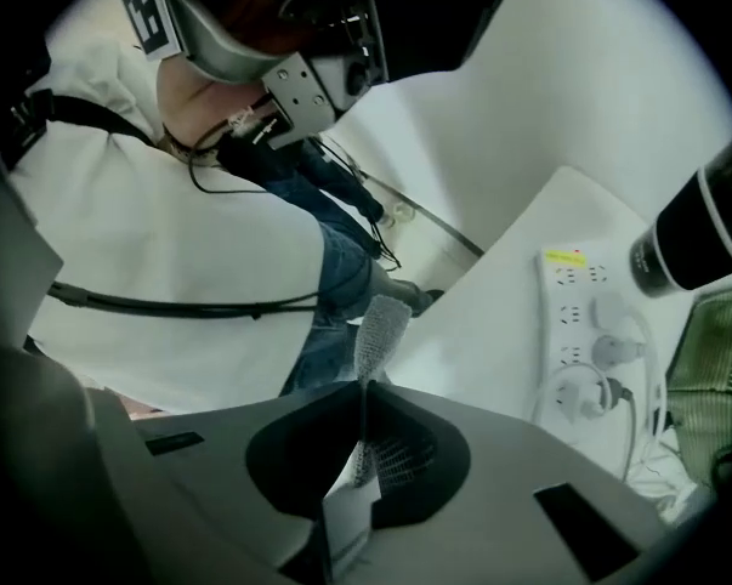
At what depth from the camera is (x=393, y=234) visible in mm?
1260

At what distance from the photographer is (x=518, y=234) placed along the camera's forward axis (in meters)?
0.193

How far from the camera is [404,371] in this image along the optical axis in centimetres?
25.0

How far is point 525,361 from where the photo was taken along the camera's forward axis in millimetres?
164

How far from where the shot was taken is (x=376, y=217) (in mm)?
1200

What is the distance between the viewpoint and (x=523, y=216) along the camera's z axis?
7.56 inches

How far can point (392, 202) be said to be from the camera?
125.6cm
